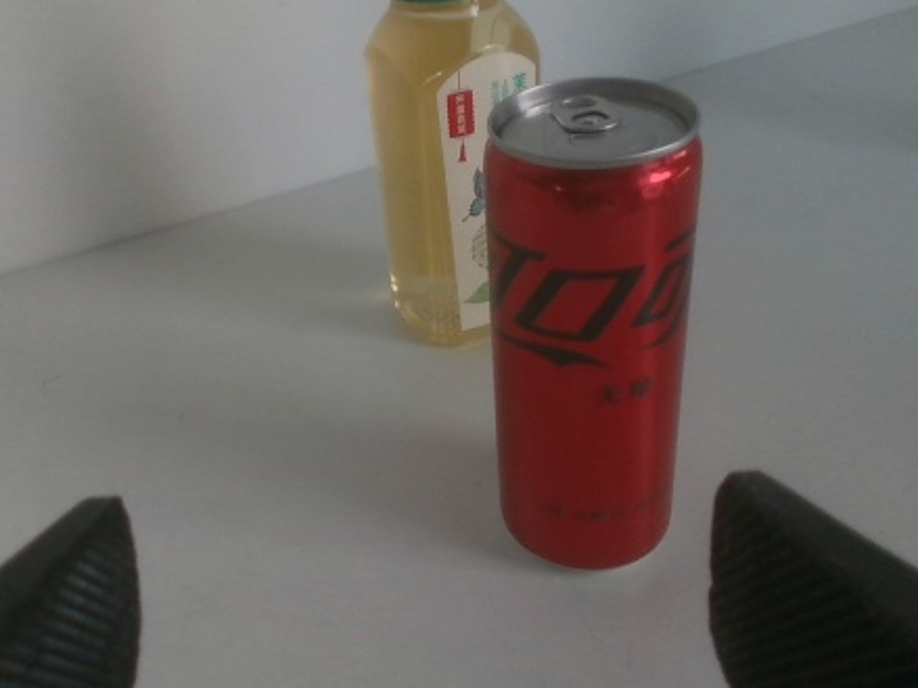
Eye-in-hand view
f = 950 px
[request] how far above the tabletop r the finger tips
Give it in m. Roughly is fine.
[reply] 0.15 m
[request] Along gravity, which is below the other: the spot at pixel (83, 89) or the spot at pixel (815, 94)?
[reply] the spot at pixel (815, 94)
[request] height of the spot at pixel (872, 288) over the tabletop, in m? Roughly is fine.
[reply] 0.00 m
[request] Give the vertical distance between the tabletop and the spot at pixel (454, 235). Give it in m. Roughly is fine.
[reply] 0.06 m
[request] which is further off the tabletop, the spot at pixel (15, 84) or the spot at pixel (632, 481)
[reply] the spot at pixel (15, 84)
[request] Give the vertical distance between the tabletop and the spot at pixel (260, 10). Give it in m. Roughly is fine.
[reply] 0.11 m
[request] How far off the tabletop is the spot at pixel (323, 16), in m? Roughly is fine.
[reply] 0.10 m
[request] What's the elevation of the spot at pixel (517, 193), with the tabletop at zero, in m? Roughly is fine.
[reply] 0.14 m
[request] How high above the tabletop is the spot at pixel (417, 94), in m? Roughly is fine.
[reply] 0.12 m
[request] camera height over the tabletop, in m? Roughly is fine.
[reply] 0.24 m
